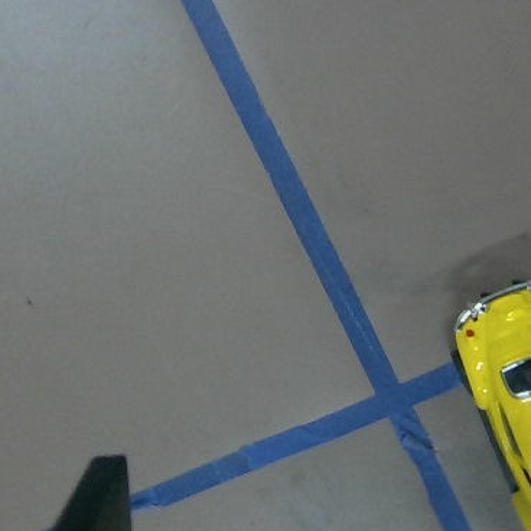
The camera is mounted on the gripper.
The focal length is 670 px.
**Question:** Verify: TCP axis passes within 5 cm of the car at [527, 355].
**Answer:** nope

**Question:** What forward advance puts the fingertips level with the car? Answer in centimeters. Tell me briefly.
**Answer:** Approx. 6.6 cm.

